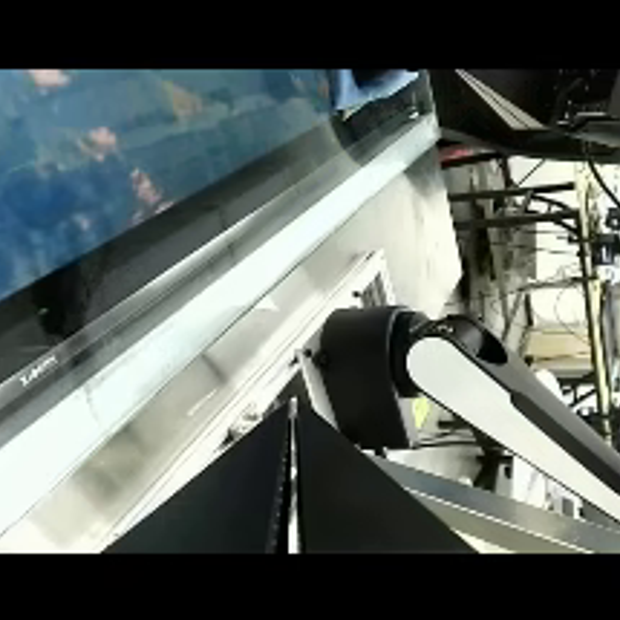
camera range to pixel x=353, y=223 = 80.4 centimetres
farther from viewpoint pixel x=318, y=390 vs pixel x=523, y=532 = pixel x=318, y=390
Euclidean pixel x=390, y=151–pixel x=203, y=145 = 40.7 centimetres
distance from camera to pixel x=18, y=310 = 40.0 centimetres
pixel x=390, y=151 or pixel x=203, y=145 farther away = pixel x=390, y=151
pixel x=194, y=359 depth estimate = 52.7 centimetres
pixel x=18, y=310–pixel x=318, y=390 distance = 32.4 centimetres
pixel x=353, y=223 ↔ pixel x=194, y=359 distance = 33.8 centimetres
